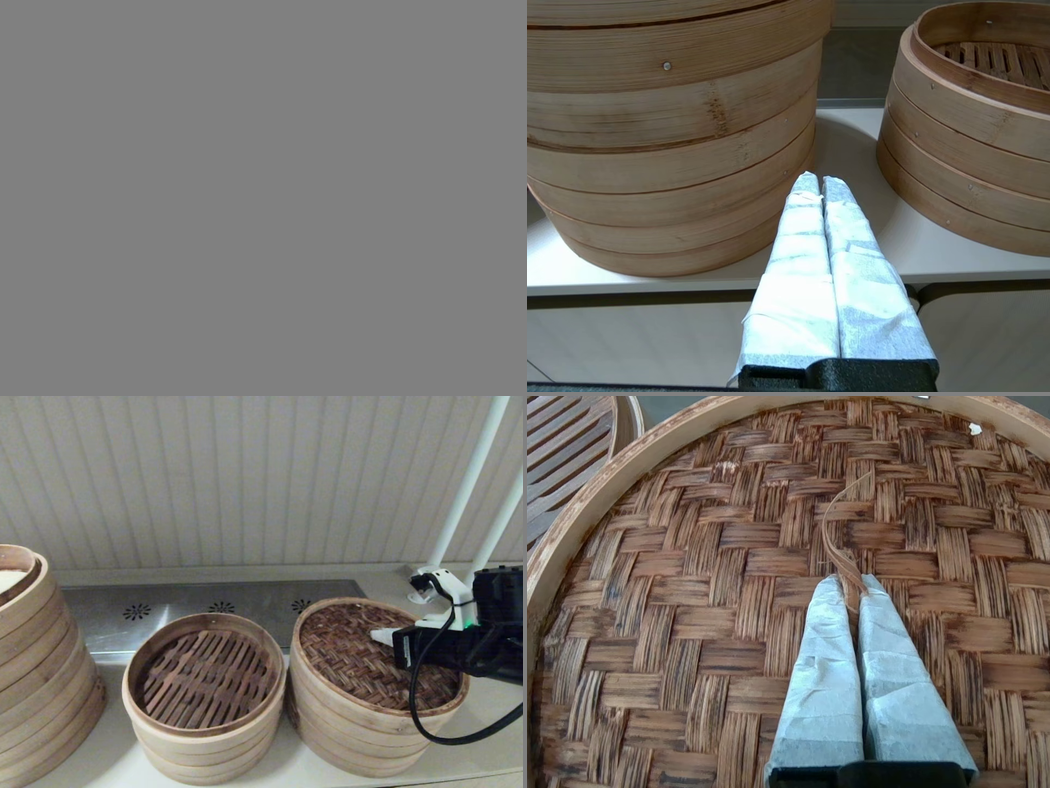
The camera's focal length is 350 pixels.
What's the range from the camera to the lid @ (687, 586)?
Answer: approximately 15.8 cm
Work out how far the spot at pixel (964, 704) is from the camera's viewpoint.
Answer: approximately 11.8 cm
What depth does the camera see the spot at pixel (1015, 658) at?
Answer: approximately 12.0 cm
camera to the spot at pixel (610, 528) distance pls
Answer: approximately 18.4 cm
